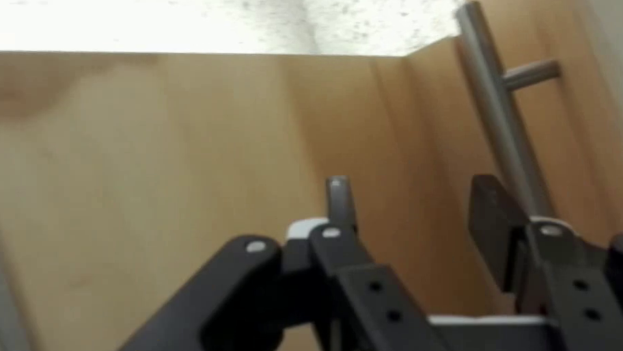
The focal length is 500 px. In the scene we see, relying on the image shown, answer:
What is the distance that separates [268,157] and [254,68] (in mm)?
68

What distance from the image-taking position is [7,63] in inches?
9.08

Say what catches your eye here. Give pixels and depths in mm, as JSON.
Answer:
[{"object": "separate wood panel", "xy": [158, 199], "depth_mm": 268}]

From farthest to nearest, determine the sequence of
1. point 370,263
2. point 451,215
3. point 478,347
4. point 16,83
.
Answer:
point 451,215, point 16,83, point 370,263, point 478,347

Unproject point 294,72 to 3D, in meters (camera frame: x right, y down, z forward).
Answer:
(-0.013, -0.081, 0.392)

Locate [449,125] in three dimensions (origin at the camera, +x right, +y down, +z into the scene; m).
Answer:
(0.148, -0.054, 0.534)

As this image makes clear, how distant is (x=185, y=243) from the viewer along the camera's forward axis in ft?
0.893

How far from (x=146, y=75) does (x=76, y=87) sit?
44 mm

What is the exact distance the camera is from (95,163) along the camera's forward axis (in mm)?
247

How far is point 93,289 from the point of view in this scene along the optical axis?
0.230 m

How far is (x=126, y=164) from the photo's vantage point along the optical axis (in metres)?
0.259

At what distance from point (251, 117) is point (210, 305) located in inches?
9.87

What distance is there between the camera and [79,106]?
0.820ft

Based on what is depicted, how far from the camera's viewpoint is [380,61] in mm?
510

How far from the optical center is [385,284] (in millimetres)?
98

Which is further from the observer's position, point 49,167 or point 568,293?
point 49,167

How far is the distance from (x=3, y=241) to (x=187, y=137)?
0.367ft

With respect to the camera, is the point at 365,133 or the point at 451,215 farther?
the point at 451,215
